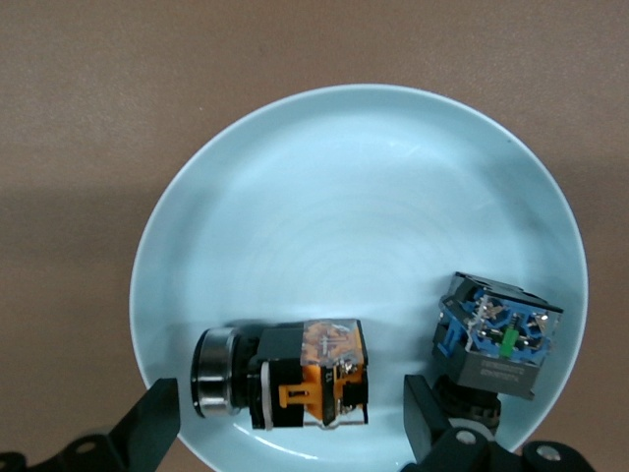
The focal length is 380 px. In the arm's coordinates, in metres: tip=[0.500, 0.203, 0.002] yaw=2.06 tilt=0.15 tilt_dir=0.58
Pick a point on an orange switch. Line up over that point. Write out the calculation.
Orange switch: pixel (295, 375)
Where the gripper would land: (293, 384)
Offset right in the picture ≈ 0.003 m
Offset up in the picture ≈ 0.020 m
Picture right, in the arm's axes = (cos(yaw), sin(yaw)) = (cos(2.06), sin(2.06)) = (-0.470, 0.883)
Picture up, in the arm's axes = (-sin(yaw), cos(yaw)) = (-0.883, -0.470)
Move = offset right × picture right + offset up × picture up = 0.003 × (-0.470, 0.883) + 0.020 × (-0.883, -0.470) = (-0.019, -0.007) m
Target = tip + move = (0.500, 0.203) + (-0.019, -0.007) = (0.481, 0.196) m
Length of the move = √((-0.019)² + (-0.007)²) = 0.02025 m
Already lined up (within 0.02 m)? 0.02025 ≥ 0.02, so no
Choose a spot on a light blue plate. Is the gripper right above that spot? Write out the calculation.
Light blue plate: pixel (365, 215)
Where the gripper would land: (293, 384)
Offset right in the picture ≈ 0.033 m
Offset up in the picture ≈ 0.071 m
Picture right, in the arm's axes = (cos(yaw), sin(yaw)) = (cos(2.06), sin(2.06)) = (-0.470, 0.883)
Picture up, in the arm's axes = (-sin(yaw), cos(yaw)) = (-0.883, -0.470)
Move = offset right × picture right + offset up × picture up = 0.033 × (-0.470, 0.883) + 0.071 × (-0.883, -0.470) = (-0.078, -0.004) m
Target = tip + move = (0.500, 0.203) + (-0.078, -0.004) = (0.422, 0.199) m
Length of the move = √((-0.078)² + (-0.004)²) = 0.078 m
Lined up (within 0.02 m)? 0.078 ≥ 0.02, so no
